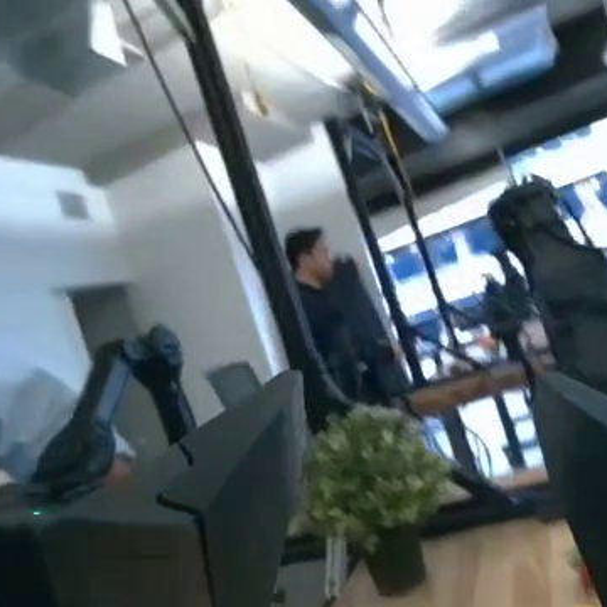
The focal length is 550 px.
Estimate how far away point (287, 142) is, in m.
4.23
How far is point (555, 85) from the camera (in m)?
4.25
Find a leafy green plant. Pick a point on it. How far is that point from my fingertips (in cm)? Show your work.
Where the fingertips would meet: pixel (434, 394), depth ≈ 10.9 cm
Leafy green plant: pixel (375, 471), depth ≈ 62.4 cm
Ahead = object depth - fingertip depth = 62.4 - 10.9 = 51.5 cm
Right of the fingertips ≈ -1.7 cm
Down from the fingertips ≈ 17.5 cm
Total distance = √(ahead² + right² + down²) = √(51.5² + (-1.7)² + 17.5²) = 54.4 cm
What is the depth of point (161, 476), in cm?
6.4
